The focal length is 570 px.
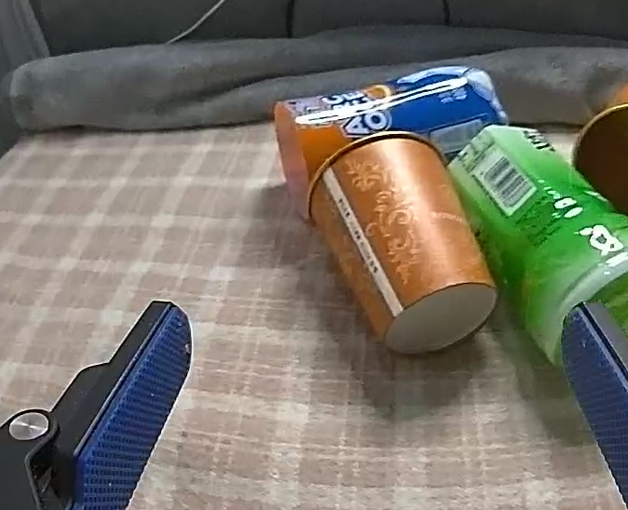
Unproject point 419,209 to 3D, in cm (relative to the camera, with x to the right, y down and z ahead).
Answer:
(4.4, -1.8, 23.5)

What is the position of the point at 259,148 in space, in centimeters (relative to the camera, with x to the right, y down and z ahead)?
(-3.7, -7.0, 37.8)

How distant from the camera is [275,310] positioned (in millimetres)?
278

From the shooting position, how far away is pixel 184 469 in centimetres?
21.8

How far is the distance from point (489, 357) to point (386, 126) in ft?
0.42

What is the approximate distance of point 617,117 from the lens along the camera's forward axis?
0.880 feet

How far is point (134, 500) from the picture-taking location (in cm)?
20.8

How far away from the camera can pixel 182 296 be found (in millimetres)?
289

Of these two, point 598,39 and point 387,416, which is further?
point 598,39

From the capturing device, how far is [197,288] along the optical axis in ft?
0.96

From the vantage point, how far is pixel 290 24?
0.40 metres

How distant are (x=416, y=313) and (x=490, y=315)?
60 millimetres

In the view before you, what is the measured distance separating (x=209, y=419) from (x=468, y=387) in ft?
0.36

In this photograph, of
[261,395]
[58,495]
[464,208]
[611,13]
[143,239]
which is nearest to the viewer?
[58,495]

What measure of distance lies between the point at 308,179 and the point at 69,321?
0.14 m

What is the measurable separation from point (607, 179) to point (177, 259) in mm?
243

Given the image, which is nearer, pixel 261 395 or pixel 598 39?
pixel 261 395

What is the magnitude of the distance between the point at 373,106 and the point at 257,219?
9.2 centimetres

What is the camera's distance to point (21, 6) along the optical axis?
1.353 feet

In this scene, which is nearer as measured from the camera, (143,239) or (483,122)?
(483,122)

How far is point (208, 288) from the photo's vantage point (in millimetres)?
293

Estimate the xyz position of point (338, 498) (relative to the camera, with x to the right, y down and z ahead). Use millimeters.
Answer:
(7, 93, 205)

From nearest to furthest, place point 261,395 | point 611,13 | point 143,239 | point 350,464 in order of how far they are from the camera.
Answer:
point 350,464 < point 261,395 < point 143,239 < point 611,13
